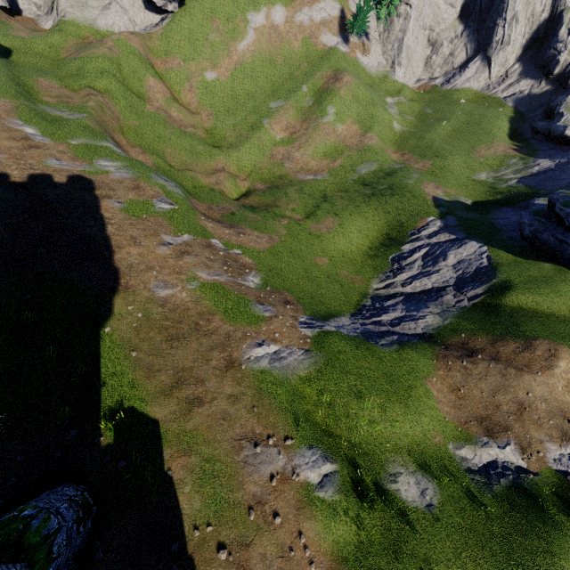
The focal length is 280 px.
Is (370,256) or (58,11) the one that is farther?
(58,11)

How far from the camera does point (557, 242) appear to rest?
88.5ft

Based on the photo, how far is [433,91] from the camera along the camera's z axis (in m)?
58.4

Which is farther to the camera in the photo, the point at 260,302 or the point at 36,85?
the point at 36,85

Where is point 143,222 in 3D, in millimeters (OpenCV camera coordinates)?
(-11245, -5002, 22703)

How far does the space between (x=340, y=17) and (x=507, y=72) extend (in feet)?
111

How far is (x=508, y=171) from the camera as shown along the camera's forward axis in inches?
1734

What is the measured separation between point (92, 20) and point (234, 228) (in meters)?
41.4

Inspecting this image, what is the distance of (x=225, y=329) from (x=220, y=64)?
49.2 metres

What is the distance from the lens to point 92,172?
80.7 ft

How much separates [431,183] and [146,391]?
43708 mm

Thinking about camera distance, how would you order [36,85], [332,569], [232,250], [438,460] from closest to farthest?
[332,569]
[438,460]
[232,250]
[36,85]

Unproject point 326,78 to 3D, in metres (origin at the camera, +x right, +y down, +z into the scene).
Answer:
(7.34, -36.56, 50.53)

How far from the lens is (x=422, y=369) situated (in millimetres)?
19531

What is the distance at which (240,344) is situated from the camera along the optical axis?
703 inches

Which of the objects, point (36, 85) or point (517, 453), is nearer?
point (517, 453)

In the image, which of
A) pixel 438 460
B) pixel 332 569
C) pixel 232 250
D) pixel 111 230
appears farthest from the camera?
pixel 232 250

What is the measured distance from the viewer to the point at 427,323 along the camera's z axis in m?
24.6

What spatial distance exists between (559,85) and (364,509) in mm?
74831

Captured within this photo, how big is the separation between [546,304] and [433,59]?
62231mm

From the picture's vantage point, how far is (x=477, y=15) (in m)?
56.5

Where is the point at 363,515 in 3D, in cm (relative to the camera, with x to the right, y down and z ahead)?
(361, 1053, 1304)

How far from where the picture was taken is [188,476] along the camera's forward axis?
12078 mm
